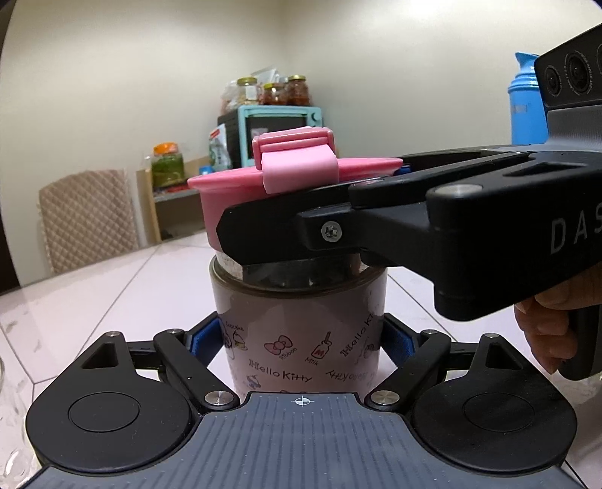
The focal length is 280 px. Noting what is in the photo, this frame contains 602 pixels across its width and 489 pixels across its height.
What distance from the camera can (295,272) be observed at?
94mm

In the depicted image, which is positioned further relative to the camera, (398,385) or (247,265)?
(247,265)

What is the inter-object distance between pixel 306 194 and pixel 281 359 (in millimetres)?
62

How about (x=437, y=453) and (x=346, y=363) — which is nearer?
(x=437, y=453)

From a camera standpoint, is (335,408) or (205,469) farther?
(335,408)

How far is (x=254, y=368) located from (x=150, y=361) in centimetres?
4.3

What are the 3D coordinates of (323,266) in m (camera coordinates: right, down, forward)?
(0.007, 0.006, 0.095)

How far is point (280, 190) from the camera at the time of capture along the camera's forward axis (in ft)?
0.278

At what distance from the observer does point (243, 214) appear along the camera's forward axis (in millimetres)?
91

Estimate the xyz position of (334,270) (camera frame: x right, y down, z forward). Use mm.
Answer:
(11, 8, 96)

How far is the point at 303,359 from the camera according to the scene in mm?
101

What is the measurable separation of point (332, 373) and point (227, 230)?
68 millimetres

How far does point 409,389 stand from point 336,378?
0.047m

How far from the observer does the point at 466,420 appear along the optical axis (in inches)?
1.84

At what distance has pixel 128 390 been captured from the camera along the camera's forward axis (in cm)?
5.6

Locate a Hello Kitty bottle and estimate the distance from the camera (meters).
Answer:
(297, 331), 0.097 meters

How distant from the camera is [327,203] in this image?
84 millimetres

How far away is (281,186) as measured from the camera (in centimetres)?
8.4

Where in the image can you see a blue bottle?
[527,105]
